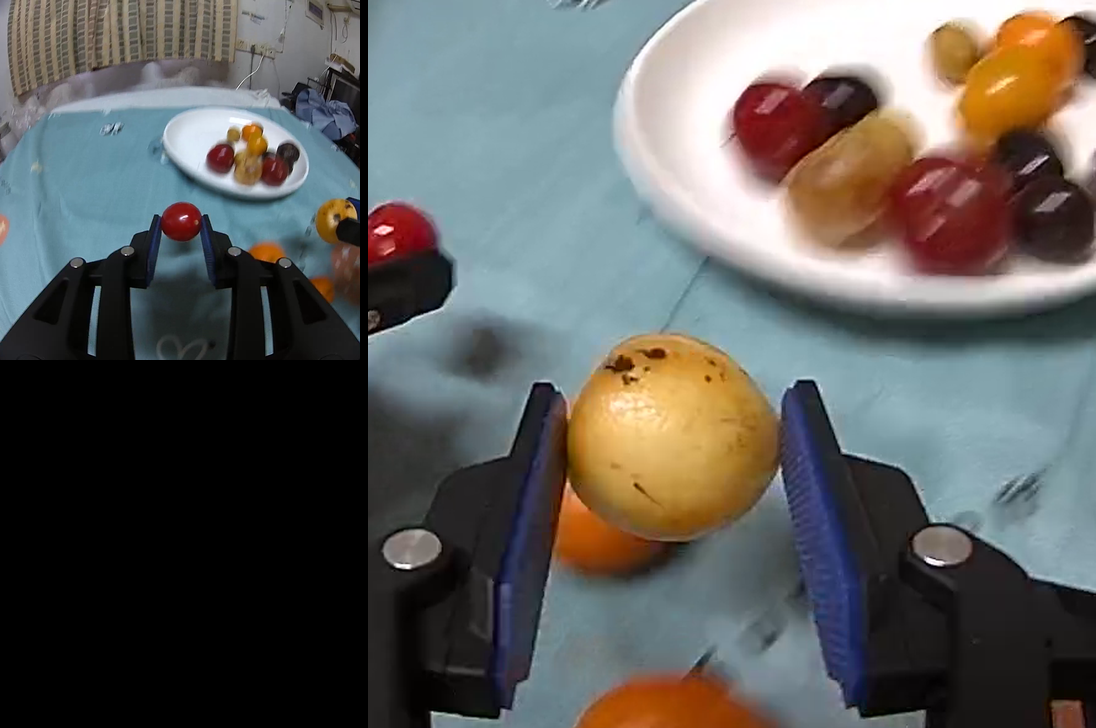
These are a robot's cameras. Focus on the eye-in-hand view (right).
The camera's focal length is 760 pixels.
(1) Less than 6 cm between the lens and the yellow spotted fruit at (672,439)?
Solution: no
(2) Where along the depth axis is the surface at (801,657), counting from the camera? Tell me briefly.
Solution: Approximately 17.5 cm.
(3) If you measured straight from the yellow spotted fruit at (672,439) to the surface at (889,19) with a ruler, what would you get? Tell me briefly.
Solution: Looks like 30.2 cm.
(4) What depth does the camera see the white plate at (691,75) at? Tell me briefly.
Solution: Estimated at 32.0 cm.
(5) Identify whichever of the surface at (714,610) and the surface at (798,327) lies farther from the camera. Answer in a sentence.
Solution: The surface at (798,327) is further away.
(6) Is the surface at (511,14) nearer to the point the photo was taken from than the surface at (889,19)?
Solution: no
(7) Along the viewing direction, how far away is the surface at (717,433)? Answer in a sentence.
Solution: It's roughly 11.9 cm from the lens.
